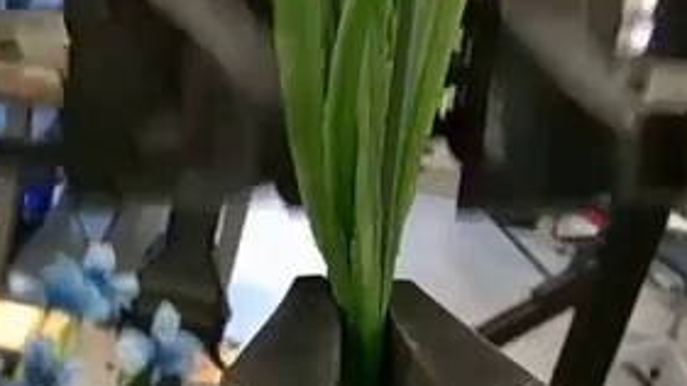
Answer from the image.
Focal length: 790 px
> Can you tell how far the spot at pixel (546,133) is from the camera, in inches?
I'd say 5.7 inches.
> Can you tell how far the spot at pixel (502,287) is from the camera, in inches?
I'd say 156.0 inches.
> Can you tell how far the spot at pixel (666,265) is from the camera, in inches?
I'd say 124.0 inches.
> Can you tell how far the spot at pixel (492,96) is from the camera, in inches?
I'd say 6.5 inches.
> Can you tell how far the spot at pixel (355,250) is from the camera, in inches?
I'd say 3.9 inches.
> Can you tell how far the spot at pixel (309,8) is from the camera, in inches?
I'd say 3.7 inches.
